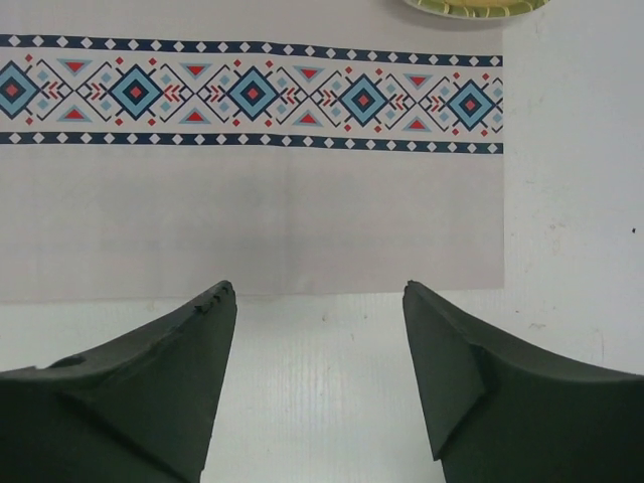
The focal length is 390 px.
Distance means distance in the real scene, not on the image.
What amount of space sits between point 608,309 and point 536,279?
0.257 ft

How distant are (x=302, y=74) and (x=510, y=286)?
26.4 cm

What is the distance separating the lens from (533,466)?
64 mm

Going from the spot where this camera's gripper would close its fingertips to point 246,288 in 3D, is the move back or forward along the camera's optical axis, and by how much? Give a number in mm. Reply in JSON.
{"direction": "forward", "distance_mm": 183}

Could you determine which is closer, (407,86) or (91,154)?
(91,154)

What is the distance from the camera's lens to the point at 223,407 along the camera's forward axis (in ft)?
1.09

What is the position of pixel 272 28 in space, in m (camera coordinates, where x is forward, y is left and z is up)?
(0.332, 0.044, 0.185)

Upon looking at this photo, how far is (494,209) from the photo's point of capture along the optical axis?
353mm

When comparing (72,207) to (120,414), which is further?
(72,207)

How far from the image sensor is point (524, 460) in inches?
2.61

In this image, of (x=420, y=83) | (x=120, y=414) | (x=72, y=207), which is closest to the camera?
(x=120, y=414)

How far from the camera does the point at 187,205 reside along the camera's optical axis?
32.7cm

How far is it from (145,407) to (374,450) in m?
0.32

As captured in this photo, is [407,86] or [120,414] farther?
[407,86]

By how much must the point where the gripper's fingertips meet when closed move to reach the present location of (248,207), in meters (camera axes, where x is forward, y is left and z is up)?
(0.182, 0.063, 0.049)

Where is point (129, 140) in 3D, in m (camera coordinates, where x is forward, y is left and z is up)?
(0.322, 0.161, 0.086)

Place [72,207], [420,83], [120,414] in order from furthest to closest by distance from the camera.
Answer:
[420,83]
[72,207]
[120,414]

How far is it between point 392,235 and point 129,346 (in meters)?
0.28

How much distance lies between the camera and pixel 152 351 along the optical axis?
0.267ft

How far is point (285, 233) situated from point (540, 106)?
10.33 inches

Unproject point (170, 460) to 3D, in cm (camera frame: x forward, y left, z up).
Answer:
(8.6, 3.4, -4.8)

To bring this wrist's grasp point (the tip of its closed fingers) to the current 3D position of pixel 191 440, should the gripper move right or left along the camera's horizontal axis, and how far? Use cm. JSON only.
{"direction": "left", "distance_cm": 3.2}

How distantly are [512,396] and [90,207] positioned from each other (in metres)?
0.34

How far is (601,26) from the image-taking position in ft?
1.19

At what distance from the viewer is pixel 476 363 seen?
8.1 centimetres

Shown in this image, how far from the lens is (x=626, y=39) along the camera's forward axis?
0.37m

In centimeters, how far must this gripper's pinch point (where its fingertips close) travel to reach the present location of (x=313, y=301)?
19.2
